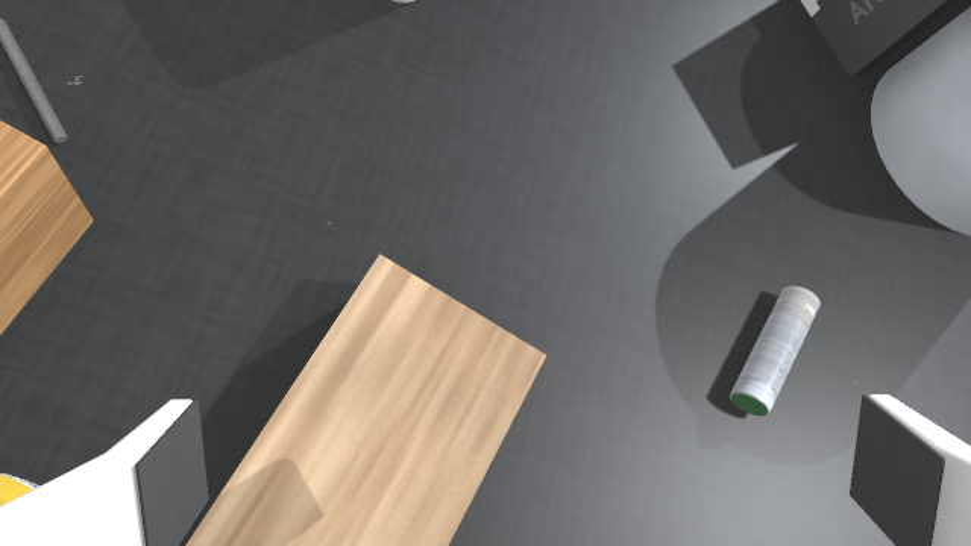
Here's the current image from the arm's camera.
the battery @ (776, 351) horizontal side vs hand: right
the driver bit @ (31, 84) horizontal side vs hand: left
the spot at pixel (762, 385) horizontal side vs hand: right
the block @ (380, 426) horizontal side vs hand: left
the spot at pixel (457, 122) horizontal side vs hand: left
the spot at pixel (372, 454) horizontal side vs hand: left
